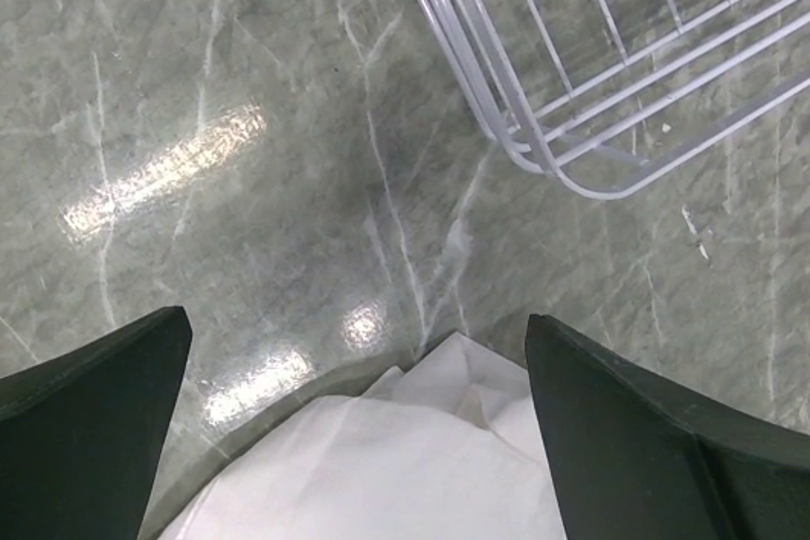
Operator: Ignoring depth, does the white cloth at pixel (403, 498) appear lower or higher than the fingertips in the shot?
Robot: lower
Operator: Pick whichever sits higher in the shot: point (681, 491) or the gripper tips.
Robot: the gripper tips
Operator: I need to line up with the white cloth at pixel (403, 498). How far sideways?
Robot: 1.7 centimetres to the right
